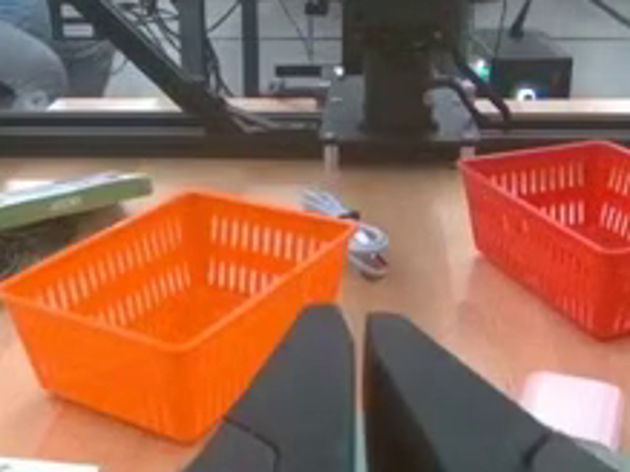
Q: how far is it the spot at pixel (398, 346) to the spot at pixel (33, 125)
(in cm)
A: ~76.6 cm.
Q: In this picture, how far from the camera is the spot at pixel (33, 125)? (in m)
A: ~0.808 m.
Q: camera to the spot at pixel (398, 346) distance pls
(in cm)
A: ~9.3 cm.
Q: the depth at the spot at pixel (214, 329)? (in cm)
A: ~38.5 cm.
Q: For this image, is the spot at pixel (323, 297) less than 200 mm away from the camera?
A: No.
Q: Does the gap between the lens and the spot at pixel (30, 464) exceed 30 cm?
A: Yes.
